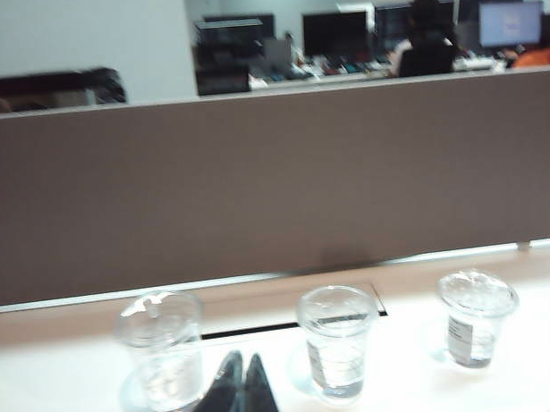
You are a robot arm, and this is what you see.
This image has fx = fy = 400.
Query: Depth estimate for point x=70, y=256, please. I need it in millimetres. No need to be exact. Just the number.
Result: 705
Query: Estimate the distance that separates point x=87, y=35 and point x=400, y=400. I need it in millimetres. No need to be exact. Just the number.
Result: 2096
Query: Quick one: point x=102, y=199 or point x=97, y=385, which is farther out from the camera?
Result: point x=102, y=199
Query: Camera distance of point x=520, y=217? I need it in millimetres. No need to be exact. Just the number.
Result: 747
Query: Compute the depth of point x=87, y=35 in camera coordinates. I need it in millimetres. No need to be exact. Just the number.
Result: 1973
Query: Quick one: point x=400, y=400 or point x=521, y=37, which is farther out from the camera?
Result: point x=521, y=37
